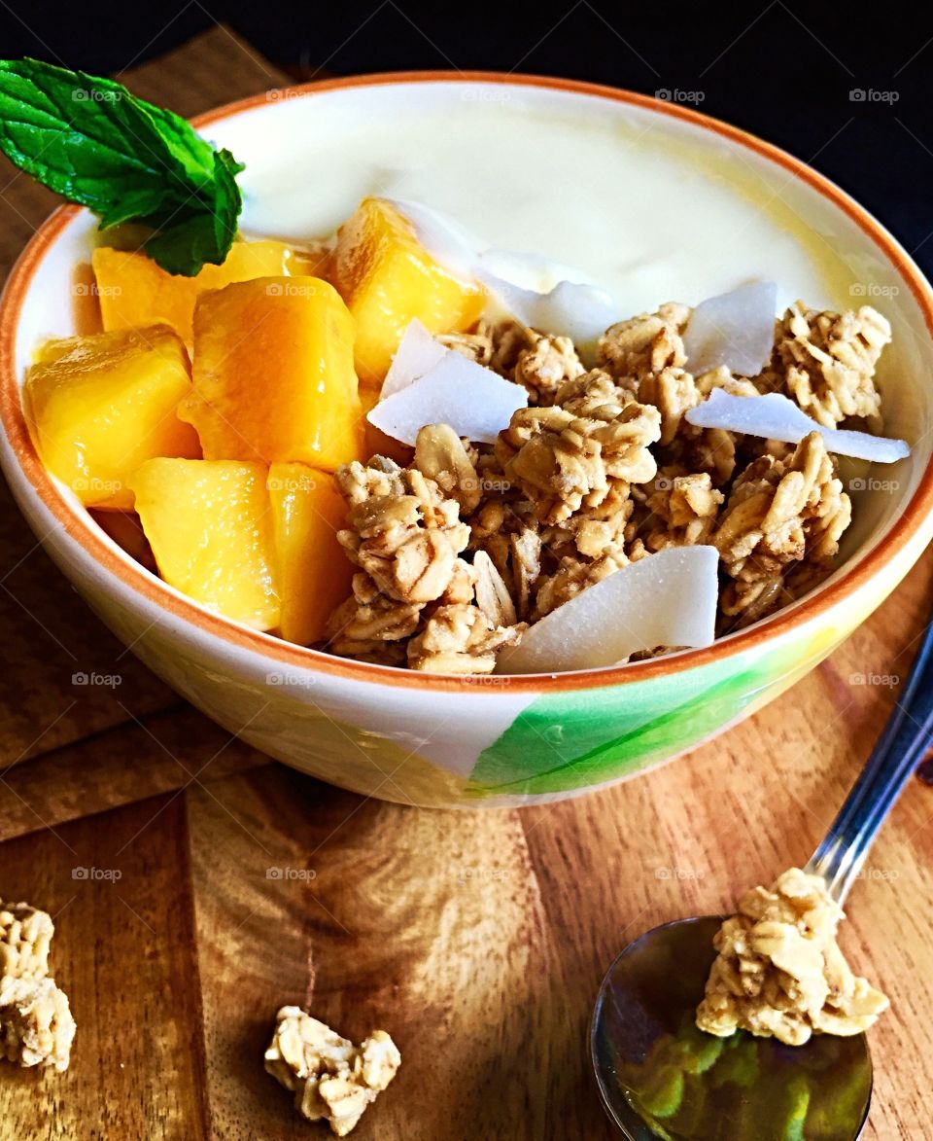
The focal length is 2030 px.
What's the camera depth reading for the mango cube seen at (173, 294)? 31.4 cm
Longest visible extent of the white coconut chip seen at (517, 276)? 4.0 cm
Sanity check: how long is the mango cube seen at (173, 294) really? 3.3 cm
